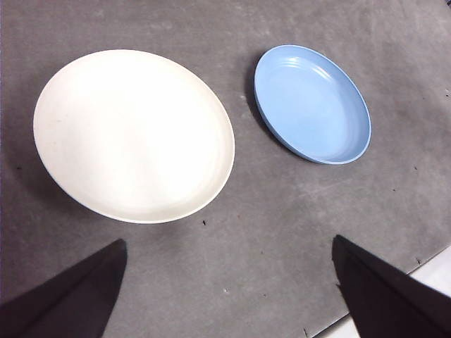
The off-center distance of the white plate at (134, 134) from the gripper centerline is 11 cm left.
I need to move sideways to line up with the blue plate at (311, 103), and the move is 12 cm right.
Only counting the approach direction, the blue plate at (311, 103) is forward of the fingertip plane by 39 cm.
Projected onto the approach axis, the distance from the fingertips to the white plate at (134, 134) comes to 23 cm.
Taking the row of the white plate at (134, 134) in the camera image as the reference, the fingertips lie below it.
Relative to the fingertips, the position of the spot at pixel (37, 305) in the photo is lower.
